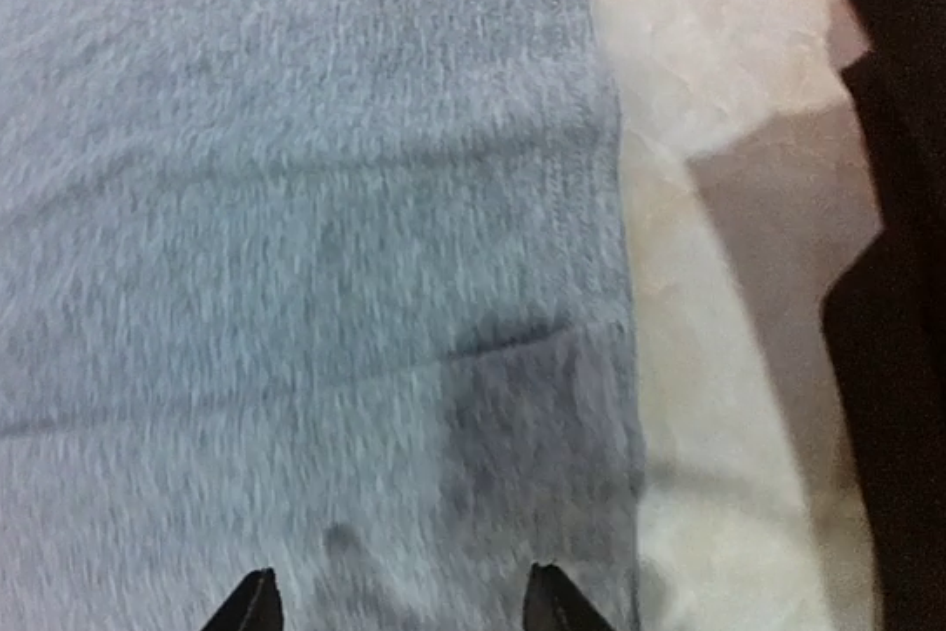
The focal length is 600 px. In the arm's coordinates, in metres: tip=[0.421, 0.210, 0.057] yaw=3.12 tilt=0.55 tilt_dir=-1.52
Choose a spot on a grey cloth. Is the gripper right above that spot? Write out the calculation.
Grey cloth: pixel (232, 276)
Spot straight below the gripper: (411, 523)
Gap right in the picture ~ -0.045 m
Gap up in the picture ~ 0.064 m
Picture right, in the arm's axes = (cos(yaw), sin(yaw)) = (cos(3.12), sin(3.12)) = (-1.000, 0.022)
Picture up, in the arm's axes = (-sin(yaw), cos(yaw)) = (-0.022, -1.000)
Move = gap right * picture right + gap up * picture up = -0.045 * (-1.000, 0.022) + 0.064 * (-0.022, -1.000) = (0.044, -0.065) m
Target = tip + move = (0.421, 0.210) + (0.044, -0.065) = (0.465, 0.145) m
Length of the move = sqrt(0.044**2 + (-0.065)**2) = 0.078 m
Lined up (within 0.02 m)? 0.078 >= 0.02, so no
